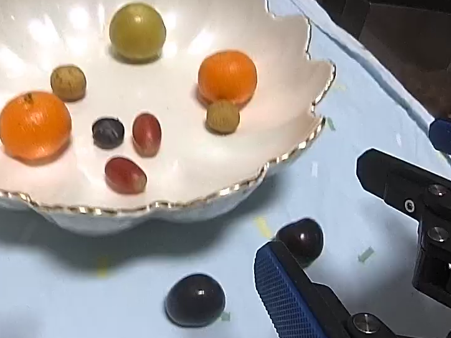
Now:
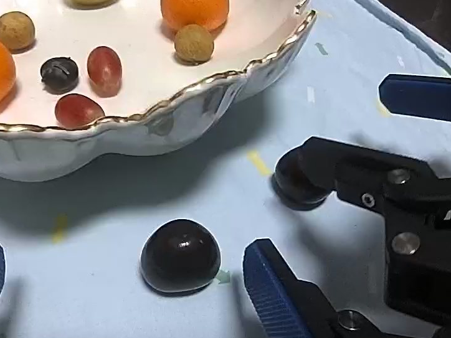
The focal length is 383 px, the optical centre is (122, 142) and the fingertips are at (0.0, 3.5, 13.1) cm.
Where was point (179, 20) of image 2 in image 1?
[212, 93]
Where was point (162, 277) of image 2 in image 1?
[181, 314]
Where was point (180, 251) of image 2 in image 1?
[196, 297]
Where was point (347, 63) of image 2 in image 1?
[351, 139]
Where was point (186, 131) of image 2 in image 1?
[216, 210]
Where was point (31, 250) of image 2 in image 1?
[78, 282]
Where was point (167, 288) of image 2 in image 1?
[184, 322]
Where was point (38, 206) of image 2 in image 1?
[86, 247]
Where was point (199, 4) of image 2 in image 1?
[232, 83]
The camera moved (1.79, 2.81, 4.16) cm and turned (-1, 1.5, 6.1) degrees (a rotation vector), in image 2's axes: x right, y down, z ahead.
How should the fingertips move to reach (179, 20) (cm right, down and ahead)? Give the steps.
Match in image 1: (212, 93)
Lens distortion: too large to triangulate
Estimated depth ≈ 21.9 cm
Right of the camera ≈ 3.4 cm
Down from the camera ≈ -7.3 cm
From the fingertips = (right, down, depth) - fingertips = (3.4, -7.3, 21.9) - (0.0, 3.5, 13.1) = (3.4, -10.8, 8.8) cm
Would closing now pinch that exact spot? no
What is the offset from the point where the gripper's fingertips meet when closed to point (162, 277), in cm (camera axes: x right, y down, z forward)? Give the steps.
Match in image 1: (181, 314)
Lens distortion: too large to triangulate
Estimated depth ≈ 12.4 cm
Right of the camera ≈ 1.4 cm
Down from the camera ≈ 4.6 cm
From the fingertips = (right, down, depth) - fingertips = (1.4, 4.6, 12.4) - (0.0, 3.5, 13.1) = (1.4, 1.1, -0.7) cm
Would closing now pinch that exact spot? yes
